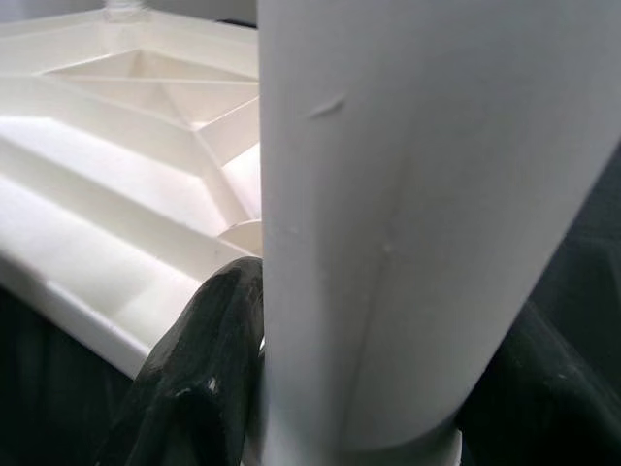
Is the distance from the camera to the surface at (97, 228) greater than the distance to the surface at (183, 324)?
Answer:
yes
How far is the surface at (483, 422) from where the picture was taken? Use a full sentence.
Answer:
Seen from the camera, the surface at (483, 422) lies at a depth of 6.1 centimeters.
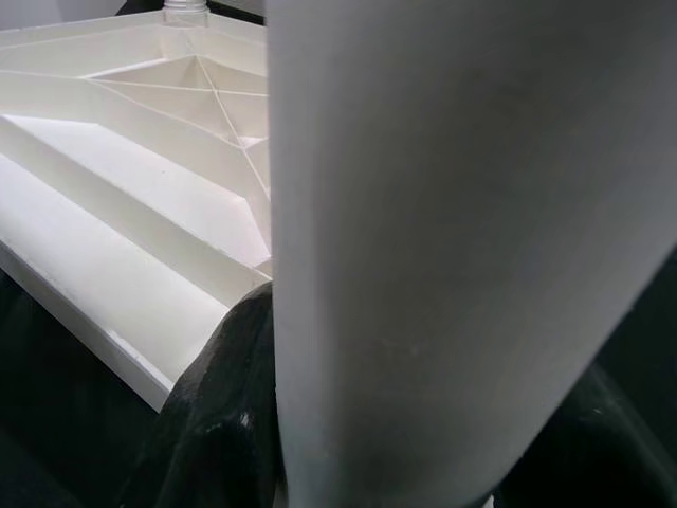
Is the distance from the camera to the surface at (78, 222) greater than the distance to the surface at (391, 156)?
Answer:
yes
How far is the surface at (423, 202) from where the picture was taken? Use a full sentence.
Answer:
Seen from the camera, the surface at (423, 202) lies at a depth of 4.9 centimeters.
